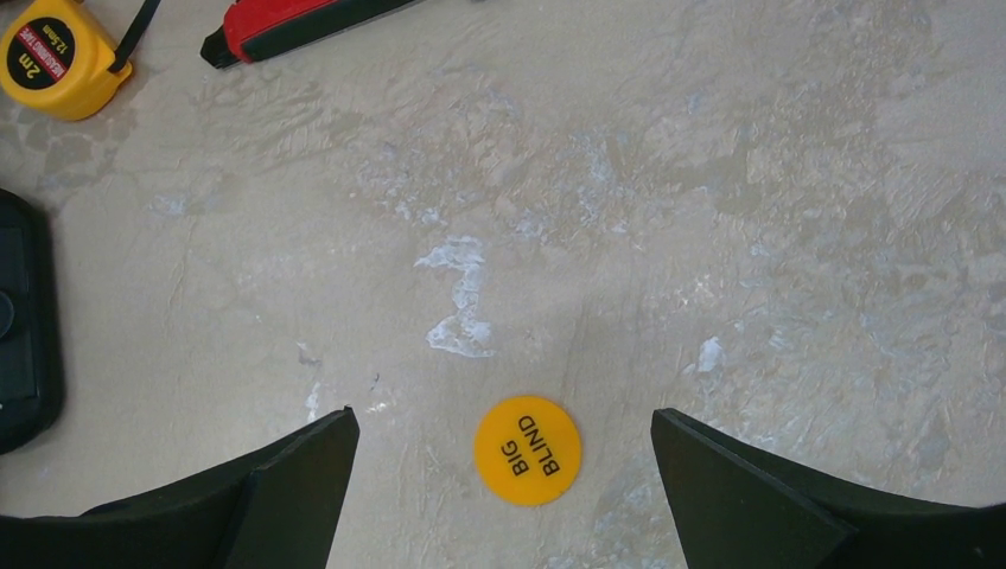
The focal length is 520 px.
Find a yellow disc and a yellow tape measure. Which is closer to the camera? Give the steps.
Yellow disc: pixel (529, 451), depth ~ 23.4 cm
Yellow tape measure: pixel (68, 68), depth ~ 26.3 cm
Comparison: 23.4 < 26.3
Closer: yellow disc
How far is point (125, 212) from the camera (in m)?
0.274
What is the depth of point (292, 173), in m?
0.264
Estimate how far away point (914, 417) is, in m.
0.217
